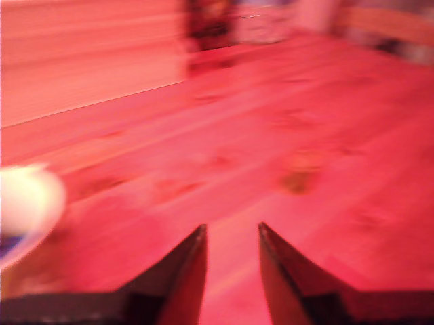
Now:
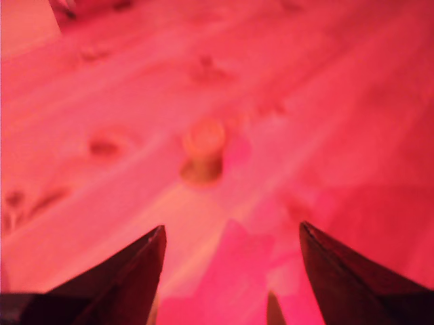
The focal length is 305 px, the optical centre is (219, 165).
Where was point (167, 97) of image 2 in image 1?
[264, 132]
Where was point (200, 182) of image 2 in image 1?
[293, 192]
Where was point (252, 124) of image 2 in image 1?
[333, 160]
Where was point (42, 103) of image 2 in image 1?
[174, 125]
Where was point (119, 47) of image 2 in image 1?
[225, 93]
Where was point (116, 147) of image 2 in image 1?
[228, 161]
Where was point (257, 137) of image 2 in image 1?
[337, 169]
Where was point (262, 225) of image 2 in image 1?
[343, 228]
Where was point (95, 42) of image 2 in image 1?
[207, 88]
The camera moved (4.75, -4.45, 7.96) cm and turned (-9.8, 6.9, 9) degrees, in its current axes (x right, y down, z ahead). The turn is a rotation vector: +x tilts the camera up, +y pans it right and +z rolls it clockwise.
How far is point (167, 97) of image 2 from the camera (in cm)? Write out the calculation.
Match in image 1: (264, 132)
Lens distortion: small
Corrected for the turn = (264, 132) rotated by (9.8, -6.9, -9) degrees = (218, 74)
Disparity in x = 218 - 167 = 51 px
Pixels from centre = 218 - 219 = -1 px
Depth = (focal length * move right - pixels from centre * move ahead) / disparity = (305 * 4.75 - (-1) * 7.96) / 51 = (1448.75 - (-7.96)) / 51 = 1456.71 / 51 = 28.6 cm
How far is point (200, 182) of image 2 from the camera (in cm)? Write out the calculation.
Match in image 1: (293, 192)
Lens distortion: small
Corrected for the turn = (293, 192) rotated by (9.8, -6.9, -9) degrees = (254, 131)
Disparity in x = 254 - 200 = 54 px
Pixels from centre = 254 - 219 = 35 px
Depth = (focal length * move right - pixels from centre * move ahead) / disparity = (305 * 4.75 - 35 * 7.96) / 54 = (1448.75 - 278.6) / 54 = 1170.15 / 54 = 21.7 cm
